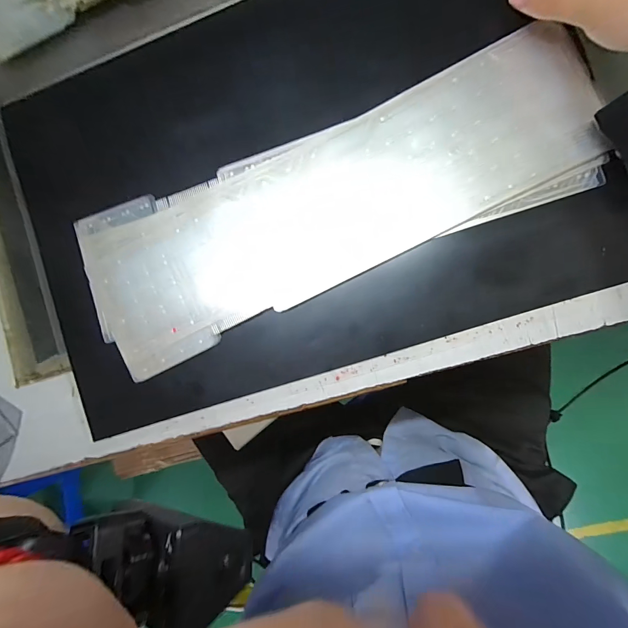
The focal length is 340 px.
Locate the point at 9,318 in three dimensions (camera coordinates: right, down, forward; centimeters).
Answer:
(-28.1, 0.7, 33.3)

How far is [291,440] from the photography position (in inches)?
19.72

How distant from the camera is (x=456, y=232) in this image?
256 millimetres

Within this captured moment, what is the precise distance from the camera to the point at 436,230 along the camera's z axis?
0.846ft

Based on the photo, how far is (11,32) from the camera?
0.324m

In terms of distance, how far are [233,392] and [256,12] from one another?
0.391 m

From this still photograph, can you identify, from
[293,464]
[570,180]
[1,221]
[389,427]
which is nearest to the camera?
[570,180]

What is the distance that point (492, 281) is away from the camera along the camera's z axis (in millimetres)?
250

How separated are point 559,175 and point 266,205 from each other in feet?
0.739

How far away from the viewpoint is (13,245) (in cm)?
33.6

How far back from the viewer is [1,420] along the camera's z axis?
32.2cm

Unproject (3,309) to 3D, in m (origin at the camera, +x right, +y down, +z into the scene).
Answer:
(-0.286, -0.002, 0.334)

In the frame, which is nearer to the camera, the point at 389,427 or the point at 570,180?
the point at 570,180

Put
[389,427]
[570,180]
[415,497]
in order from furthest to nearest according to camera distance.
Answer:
[389,427], [415,497], [570,180]

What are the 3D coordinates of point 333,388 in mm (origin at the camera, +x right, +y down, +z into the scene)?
(17, 62, 269)

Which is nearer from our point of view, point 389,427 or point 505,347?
point 505,347

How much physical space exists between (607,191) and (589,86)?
79 mm

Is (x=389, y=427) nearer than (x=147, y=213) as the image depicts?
No

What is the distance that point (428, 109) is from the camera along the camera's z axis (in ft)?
0.860

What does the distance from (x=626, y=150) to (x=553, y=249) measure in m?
0.076

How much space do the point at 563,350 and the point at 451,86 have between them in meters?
0.720

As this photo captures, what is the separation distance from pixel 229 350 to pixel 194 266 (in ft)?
0.251

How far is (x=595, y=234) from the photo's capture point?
0.240m
